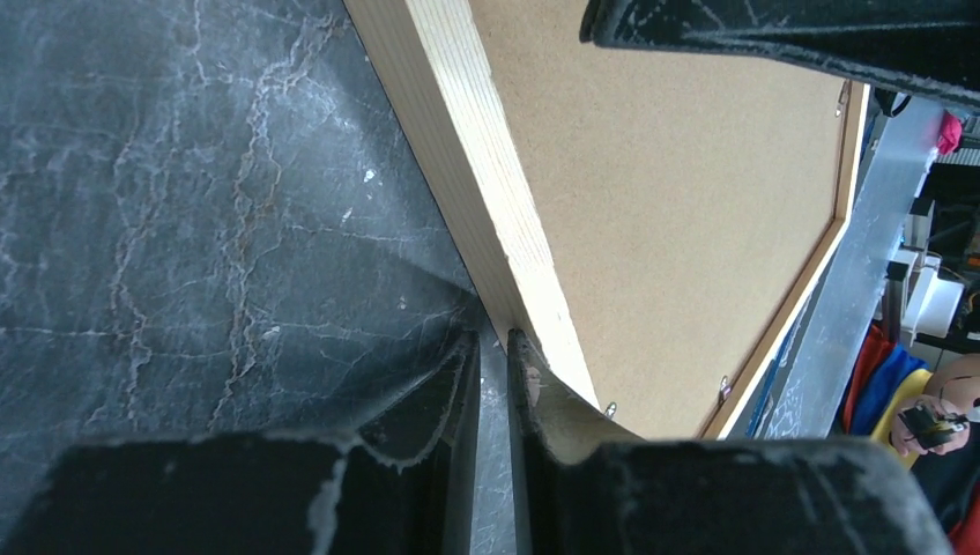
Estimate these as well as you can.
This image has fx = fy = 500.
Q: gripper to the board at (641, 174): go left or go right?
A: right
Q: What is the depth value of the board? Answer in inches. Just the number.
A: 7.3
